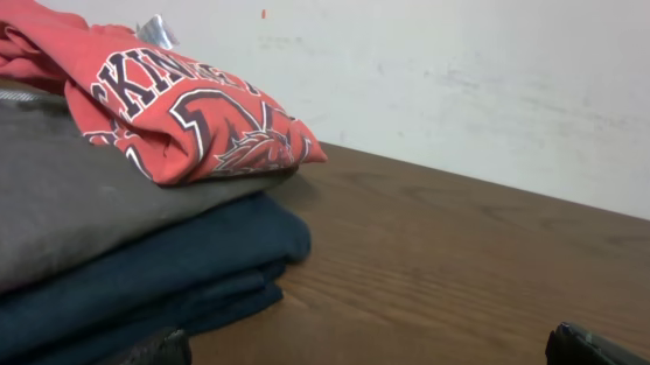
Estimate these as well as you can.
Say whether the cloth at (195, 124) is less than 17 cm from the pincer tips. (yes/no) no
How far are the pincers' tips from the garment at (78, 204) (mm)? 196 mm
